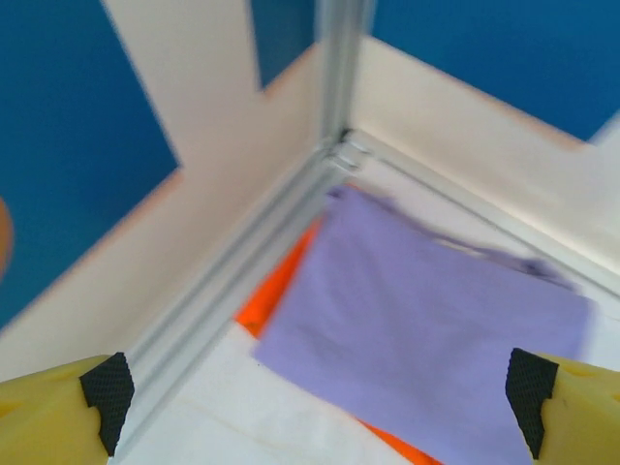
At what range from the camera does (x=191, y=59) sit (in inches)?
10.82

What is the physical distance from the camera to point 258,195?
0.48 metres

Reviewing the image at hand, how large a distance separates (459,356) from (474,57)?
0.28 m

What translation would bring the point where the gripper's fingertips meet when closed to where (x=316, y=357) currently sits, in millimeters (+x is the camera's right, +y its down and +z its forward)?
(4, 80, 254)

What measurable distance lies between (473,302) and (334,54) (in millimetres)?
309

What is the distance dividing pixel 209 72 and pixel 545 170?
347 millimetres

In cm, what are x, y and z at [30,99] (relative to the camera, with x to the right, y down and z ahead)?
(-14.6, -6.9, 19.6)

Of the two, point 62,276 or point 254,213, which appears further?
point 254,213

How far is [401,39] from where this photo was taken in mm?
397

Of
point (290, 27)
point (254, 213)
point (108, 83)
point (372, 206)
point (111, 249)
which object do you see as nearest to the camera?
point (108, 83)

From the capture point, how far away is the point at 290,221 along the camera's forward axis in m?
0.46

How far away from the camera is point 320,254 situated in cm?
38.4

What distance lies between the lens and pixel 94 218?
279 millimetres

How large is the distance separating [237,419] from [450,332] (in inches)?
8.64

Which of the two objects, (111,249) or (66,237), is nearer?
(66,237)

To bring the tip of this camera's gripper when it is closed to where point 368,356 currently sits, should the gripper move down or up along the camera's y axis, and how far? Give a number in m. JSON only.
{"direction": "down", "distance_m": 0.080}

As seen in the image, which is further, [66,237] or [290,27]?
[290,27]

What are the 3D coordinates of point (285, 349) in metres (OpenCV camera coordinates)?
(-0.023, 0.108, 0.350)

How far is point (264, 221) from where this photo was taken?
0.46 m

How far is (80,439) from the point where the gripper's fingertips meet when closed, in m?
0.05

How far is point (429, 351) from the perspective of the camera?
1.172 ft

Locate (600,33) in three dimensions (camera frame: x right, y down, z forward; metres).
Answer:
(0.222, -0.152, 0.289)

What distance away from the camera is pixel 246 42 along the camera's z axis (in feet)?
1.03

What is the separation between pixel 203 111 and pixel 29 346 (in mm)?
232

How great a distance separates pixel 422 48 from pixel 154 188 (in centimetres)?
29.8

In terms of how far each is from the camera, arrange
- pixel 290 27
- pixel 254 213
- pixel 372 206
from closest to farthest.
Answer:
1. pixel 290 27
2. pixel 372 206
3. pixel 254 213

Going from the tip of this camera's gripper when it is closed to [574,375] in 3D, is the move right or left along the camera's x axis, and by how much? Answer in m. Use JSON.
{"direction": "right", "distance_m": 0.051}
